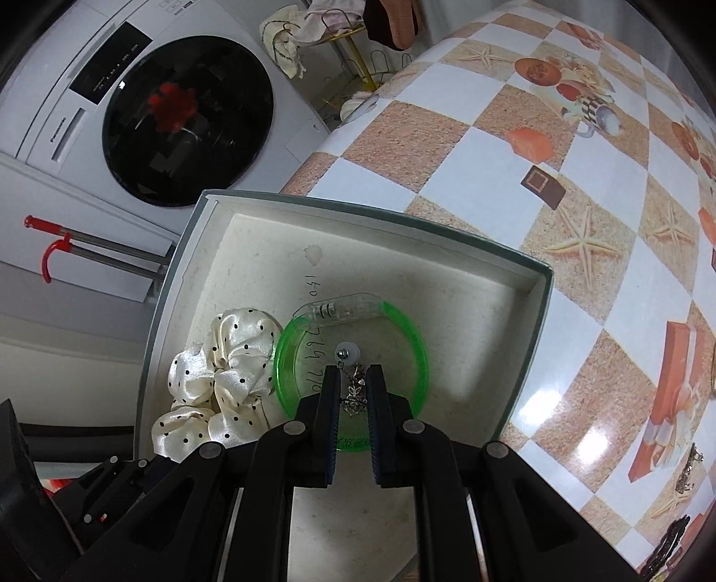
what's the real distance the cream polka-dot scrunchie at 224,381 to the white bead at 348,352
6.7 centimetres.
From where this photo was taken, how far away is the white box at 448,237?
10.2 centimetres.
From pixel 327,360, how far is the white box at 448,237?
8.3 centimetres.
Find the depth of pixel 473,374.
11.4 centimetres.
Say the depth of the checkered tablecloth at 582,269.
10.3 centimetres.
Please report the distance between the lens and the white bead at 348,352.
13.4 centimetres.
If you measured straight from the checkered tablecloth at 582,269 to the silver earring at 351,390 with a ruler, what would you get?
13.5 centimetres.
